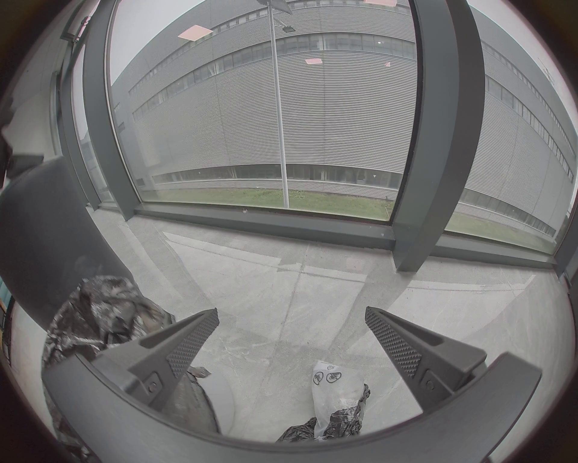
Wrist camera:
Distance of the spot at (313,317) from the lens? Report lengths in centimetres. Leave out the unit. Answer: 29.8
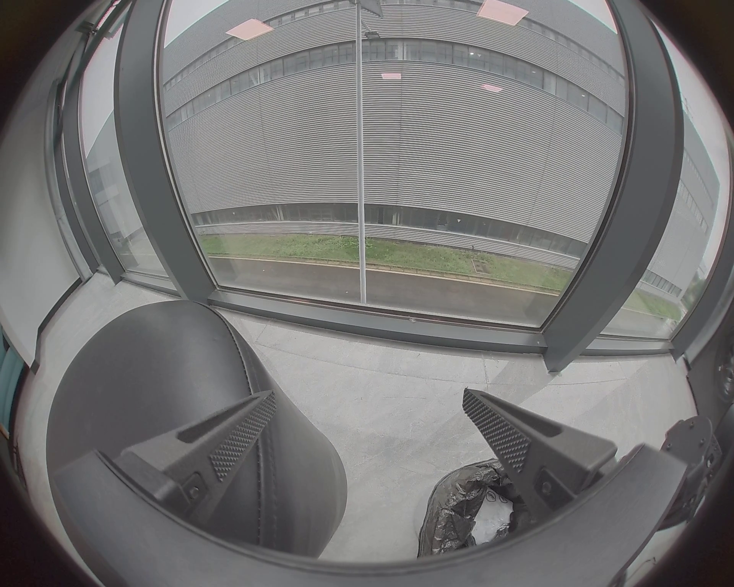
Distance of the spot at (343,459) from the lens? Report lengths in centimetres. Leave out the unit. Answer: 38.5
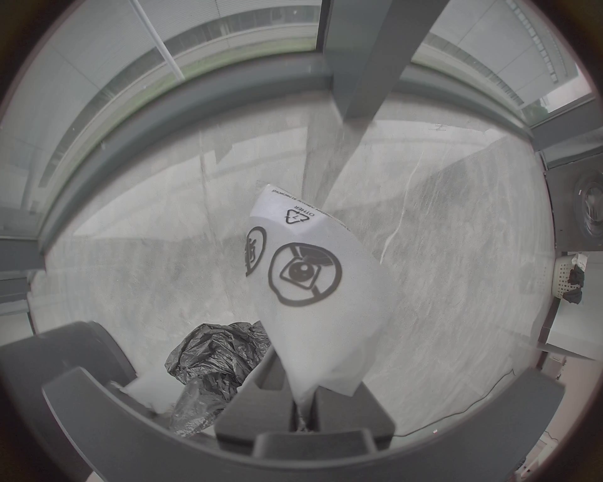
Distance of the spot at (428,314) from the lens? Report lengths in centimetres. Leave out the unit. Answer: 27.8
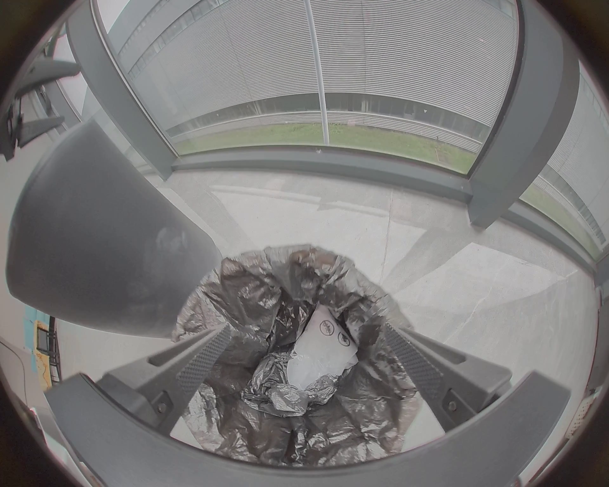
Distance of the spot at (395,227) from the lens? Report lengths in centimetres. Leave out the unit. Answer: 39.0
